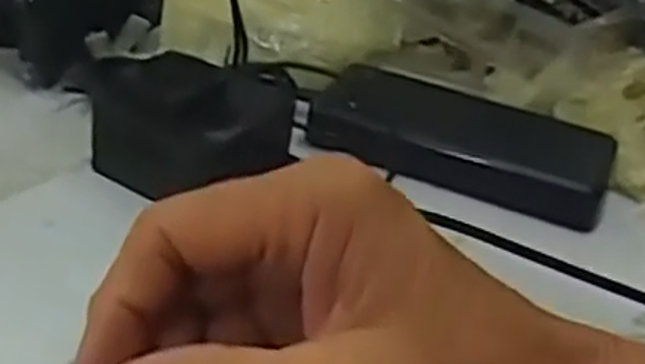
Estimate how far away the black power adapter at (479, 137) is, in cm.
50.6
